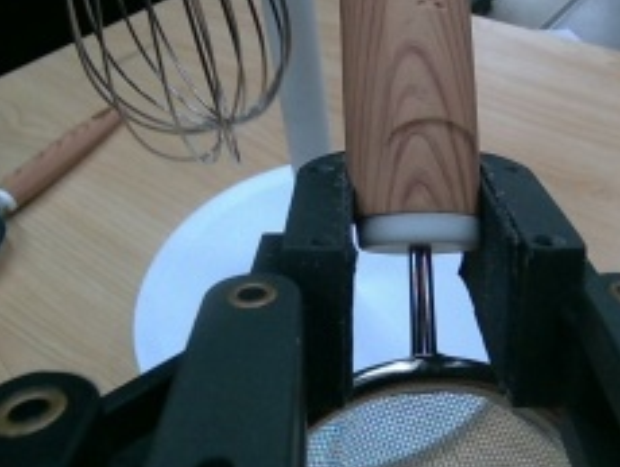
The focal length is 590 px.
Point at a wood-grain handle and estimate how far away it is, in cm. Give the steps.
Pixel: (408, 22)
Edge pixels: (343, 42), (470, 36)
Apparent size = √((470 - 343)² + (42 - 36)²) = 127 px
Real size ≈ 2.2 cm
Depth = focal length · real size / apparent size = 590 · 2.2 / 127 = 10.2 cm
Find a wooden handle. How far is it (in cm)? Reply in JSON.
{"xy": [68, 149], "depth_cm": 41.5}
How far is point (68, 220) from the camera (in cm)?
38.1
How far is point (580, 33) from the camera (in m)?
1.927
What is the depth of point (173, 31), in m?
0.584
